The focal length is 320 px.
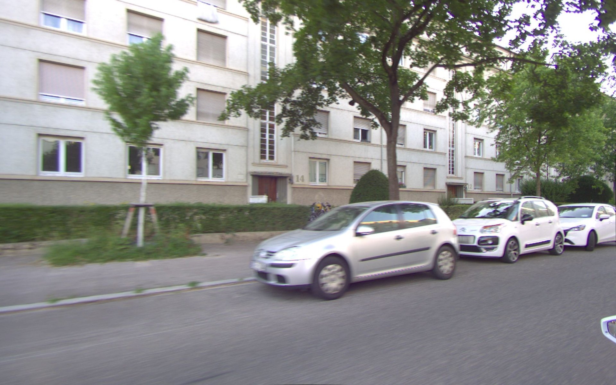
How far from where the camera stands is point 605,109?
24465 mm

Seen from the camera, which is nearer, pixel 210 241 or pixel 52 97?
pixel 210 241

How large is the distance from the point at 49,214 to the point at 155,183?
301 inches

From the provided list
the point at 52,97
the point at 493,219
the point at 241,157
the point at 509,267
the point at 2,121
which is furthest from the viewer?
the point at 241,157

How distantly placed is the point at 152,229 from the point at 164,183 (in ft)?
23.1

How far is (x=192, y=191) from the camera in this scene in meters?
16.3

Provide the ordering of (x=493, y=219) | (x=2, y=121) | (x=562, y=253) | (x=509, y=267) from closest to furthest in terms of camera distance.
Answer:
(x=509, y=267), (x=493, y=219), (x=562, y=253), (x=2, y=121)

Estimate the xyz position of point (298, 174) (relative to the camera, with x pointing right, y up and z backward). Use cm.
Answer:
(-71, 122, -1958)

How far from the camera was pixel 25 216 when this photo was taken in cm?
769

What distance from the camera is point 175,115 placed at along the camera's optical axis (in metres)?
8.56

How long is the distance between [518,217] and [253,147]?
13.6 metres

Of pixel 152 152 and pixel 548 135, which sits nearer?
pixel 548 135

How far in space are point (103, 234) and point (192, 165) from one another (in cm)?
852

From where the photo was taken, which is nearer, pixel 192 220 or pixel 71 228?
pixel 71 228

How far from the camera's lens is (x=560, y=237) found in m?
9.45

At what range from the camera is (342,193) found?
2127 centimetres

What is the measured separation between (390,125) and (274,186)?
9.24m

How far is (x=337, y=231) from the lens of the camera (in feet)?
16.2

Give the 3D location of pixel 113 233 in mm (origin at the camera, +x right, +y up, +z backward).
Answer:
(-4740, -894, -7609)

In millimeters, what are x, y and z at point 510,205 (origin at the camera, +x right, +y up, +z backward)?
(5275, -275, -8302)

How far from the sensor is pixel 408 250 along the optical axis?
18.3ft

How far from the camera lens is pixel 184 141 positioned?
53.0 ft

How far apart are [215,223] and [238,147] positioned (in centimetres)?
832
